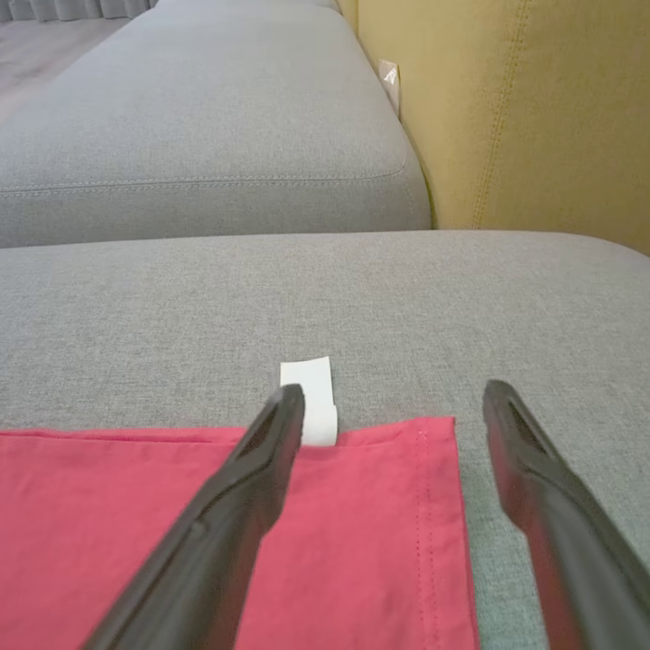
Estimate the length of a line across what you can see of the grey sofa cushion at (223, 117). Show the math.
True size: about 49.0 cm
Edge pixels: (0, 128), (391, 109)
Size in the image = sqrt((391 - 0)^2 + (128 - 109)^2) = 391 px
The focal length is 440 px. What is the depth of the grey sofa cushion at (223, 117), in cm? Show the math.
Distance = focal length * true size / size in the image = 440 * 49.0 / 391 = 55.1 cm
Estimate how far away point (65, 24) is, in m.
2.551
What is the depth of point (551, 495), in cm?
7.6
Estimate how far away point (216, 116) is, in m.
0.533
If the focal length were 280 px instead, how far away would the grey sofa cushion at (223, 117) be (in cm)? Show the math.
Distance = focal length * true size / size in the image = 280 * 49.0 / 391 = 35.1 cm
